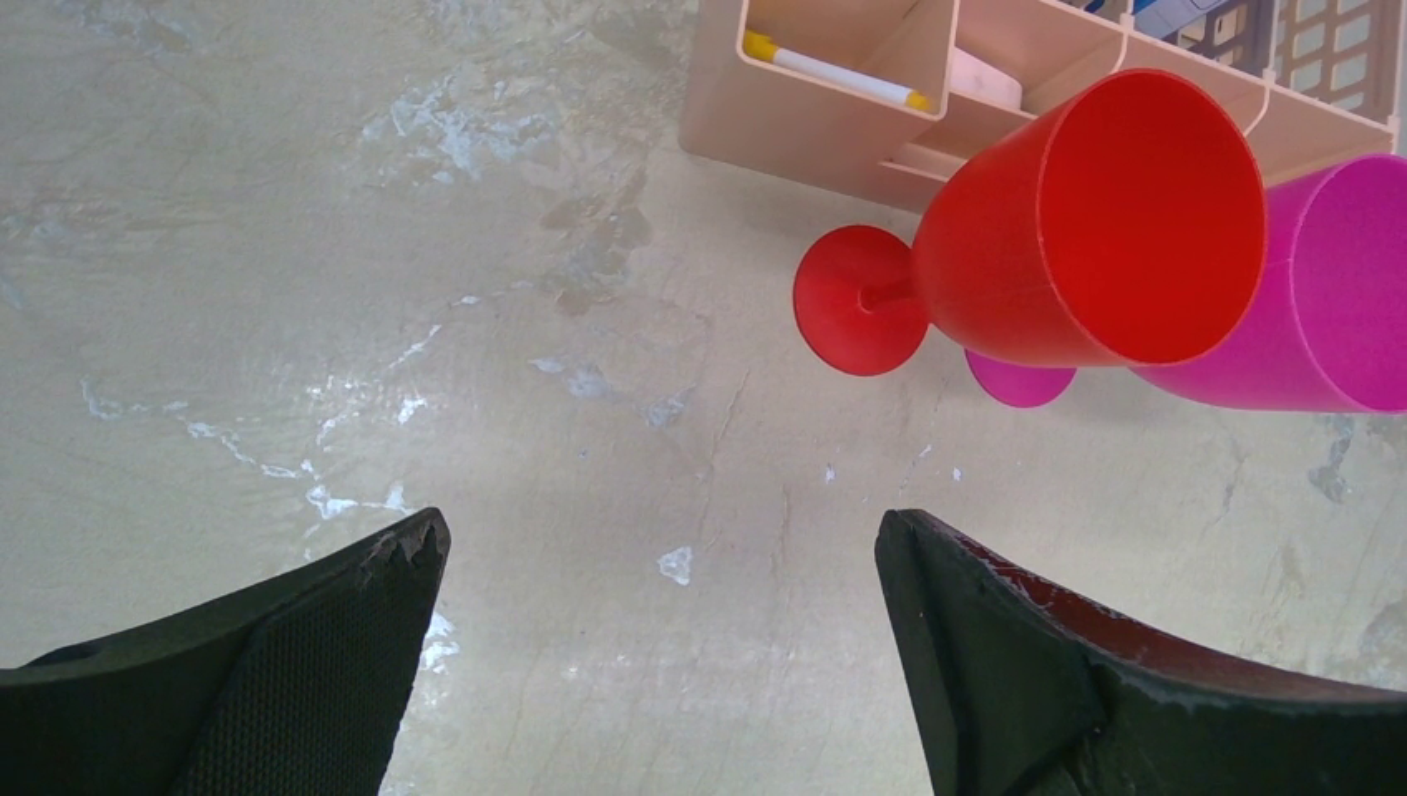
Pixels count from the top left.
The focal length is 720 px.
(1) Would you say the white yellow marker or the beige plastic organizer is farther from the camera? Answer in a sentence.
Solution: Between the white yellow marker and the beige plastic organizer, the object deeper in the scene is the beige plastic organizer.
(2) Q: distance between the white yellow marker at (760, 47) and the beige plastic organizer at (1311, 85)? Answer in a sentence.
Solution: The distance from the white yellow marker at (760, 47) to the beige plastic organizer at (1311, 85) is 305 millimetres.
